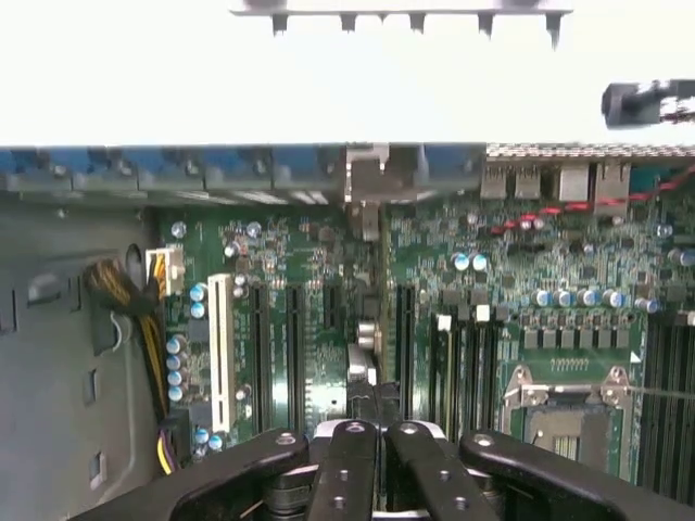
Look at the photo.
Taking depth into account, what's the distance between pixel (176, 459) and pixel (488, 21) (cm)?

30.0 cm

Could you tell me how far apart pixel (476, 418) and pixel (251, 104) really are (cm)?

22.1 cm

Please verify whether the lens is less than 6 cm from pixel (258, 52). Return a boolean.

false

